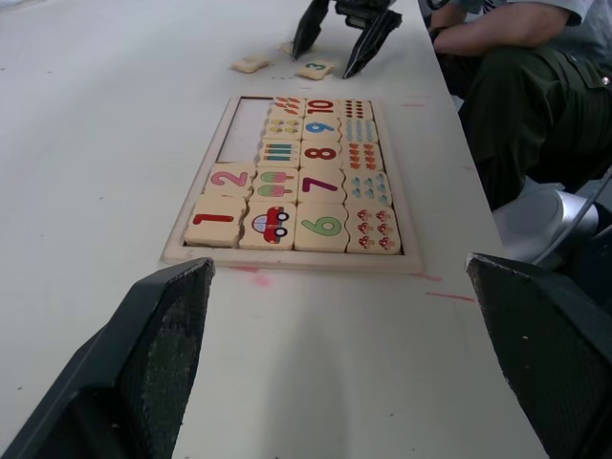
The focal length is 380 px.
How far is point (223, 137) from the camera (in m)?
0.28
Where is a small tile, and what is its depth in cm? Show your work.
Location: (319, 225)
Edge pixels: (296, 226), (344, 228)
Size in pixels = √((344 - 296)² + (228 - 226)²) = 48 px
Real size ≈ 2.6 cm
Depth = focal length × real size / size in pixels = 380 × 2.6 / 48 = 20.6 cm
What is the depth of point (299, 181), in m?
0.24
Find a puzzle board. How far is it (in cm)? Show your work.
Location: (316, 198)
Edge pixels: (194, 178), (402, 187)
Size in pixels = √((402 - 194)² + (187 - 178)²) = 208 px
Real size ≈ 13.2 cm
Depth = focal length × real size / size in pixels = 380 × 13.2 / 208 = 24.1 cm
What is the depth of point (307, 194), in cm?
22.7
